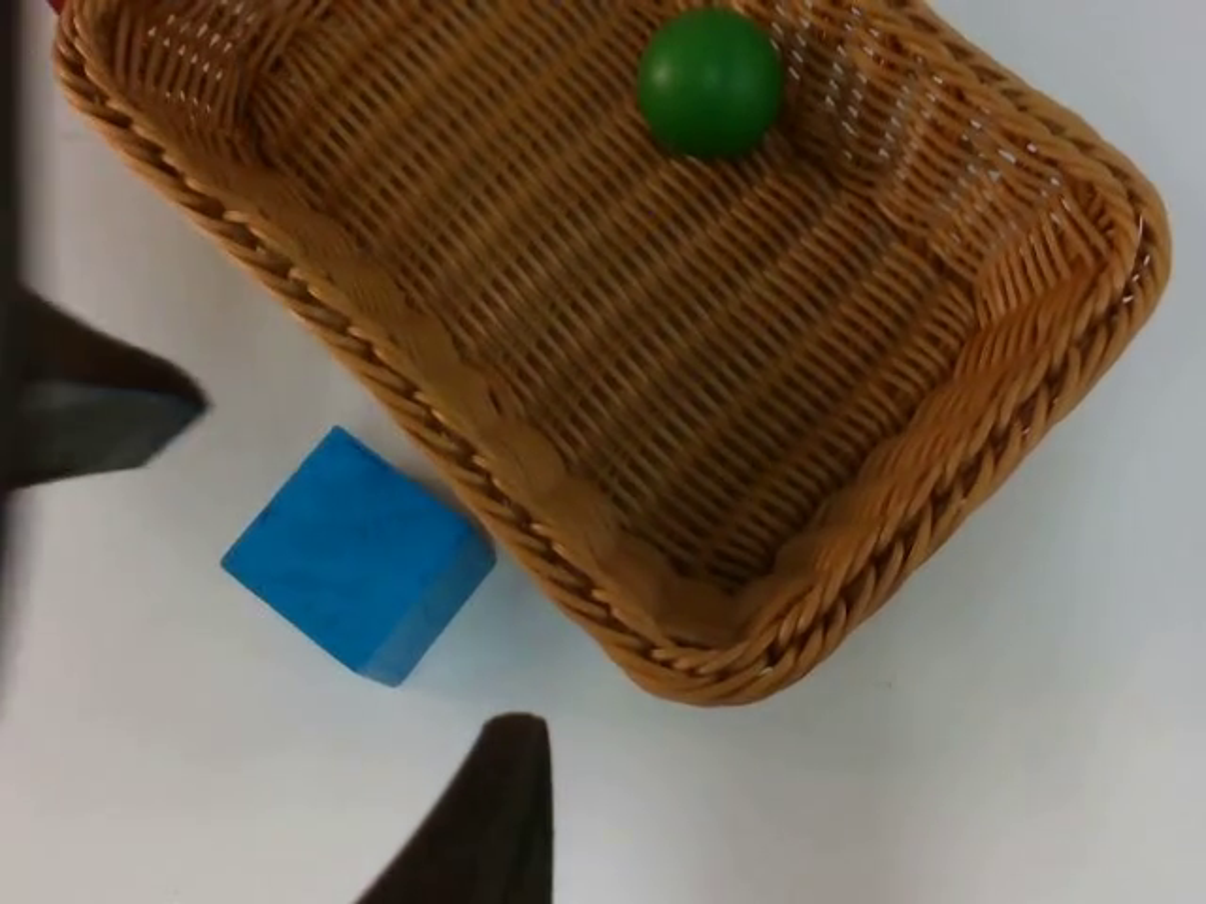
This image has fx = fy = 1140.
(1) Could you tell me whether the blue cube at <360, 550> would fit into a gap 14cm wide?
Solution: yes
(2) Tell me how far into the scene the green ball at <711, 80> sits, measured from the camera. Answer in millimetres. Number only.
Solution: 341
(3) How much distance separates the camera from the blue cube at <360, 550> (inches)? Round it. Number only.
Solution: 12
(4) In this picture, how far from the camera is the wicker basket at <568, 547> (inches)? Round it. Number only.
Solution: 11
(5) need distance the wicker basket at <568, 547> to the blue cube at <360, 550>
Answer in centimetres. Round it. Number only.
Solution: 6
